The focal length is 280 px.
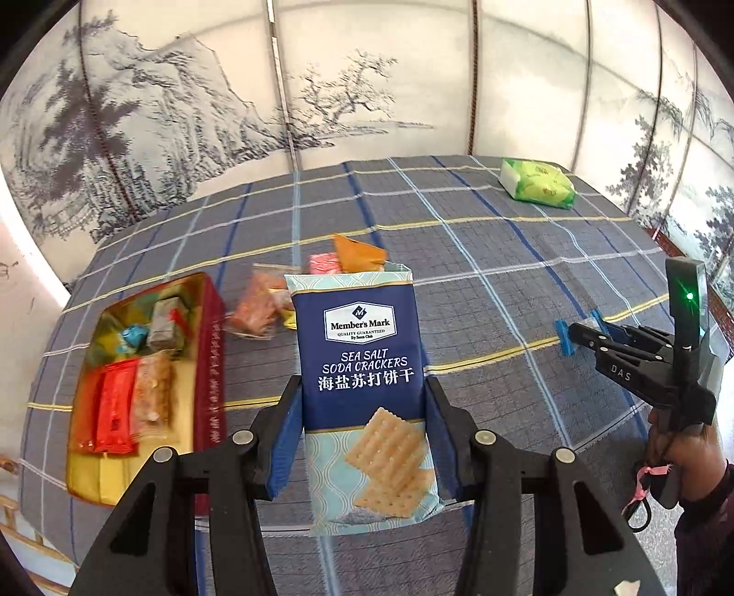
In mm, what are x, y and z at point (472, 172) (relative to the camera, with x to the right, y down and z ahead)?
(226, -294, 514)

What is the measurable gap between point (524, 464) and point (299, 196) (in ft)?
1.639

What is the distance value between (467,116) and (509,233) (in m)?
0.495

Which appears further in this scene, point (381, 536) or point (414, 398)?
point (381, 536)

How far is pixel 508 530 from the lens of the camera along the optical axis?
40mm

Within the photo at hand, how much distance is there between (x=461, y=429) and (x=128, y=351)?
346mm

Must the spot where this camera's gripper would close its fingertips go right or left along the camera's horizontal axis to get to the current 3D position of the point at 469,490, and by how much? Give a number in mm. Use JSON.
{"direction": "right", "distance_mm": 27}

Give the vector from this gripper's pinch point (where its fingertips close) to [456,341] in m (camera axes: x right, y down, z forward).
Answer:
(0.085, -0.008, 0.120)

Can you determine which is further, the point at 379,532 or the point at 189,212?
the point at 189,212

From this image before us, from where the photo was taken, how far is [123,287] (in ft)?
1.143

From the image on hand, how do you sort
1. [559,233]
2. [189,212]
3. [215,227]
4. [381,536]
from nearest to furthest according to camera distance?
[381,536] → [559,233] → [215,227] → [189,212]

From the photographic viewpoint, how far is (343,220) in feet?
1.304

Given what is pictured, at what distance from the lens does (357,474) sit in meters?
0.094

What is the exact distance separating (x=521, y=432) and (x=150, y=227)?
0.740 m

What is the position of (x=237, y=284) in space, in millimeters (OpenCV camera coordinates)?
(-157, -34, 321)

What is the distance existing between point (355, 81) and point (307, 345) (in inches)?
27.53

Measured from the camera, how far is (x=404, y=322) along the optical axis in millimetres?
111

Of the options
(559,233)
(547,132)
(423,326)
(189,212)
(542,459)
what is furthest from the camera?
(547,132)

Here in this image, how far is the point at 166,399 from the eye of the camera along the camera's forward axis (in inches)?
8.44

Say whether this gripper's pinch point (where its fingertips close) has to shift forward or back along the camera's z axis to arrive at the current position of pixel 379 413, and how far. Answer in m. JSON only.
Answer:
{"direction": "back", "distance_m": 0.028}

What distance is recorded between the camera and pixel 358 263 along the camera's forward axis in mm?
276

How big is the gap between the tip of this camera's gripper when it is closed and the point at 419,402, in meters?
0.034

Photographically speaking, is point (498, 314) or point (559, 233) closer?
point (498, 314)

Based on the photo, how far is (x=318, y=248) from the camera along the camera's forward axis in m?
0.354

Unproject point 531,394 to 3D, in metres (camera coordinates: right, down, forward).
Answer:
(0.144, 0.072, 0.208)

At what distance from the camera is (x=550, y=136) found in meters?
0.655

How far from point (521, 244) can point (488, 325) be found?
169 millimetres
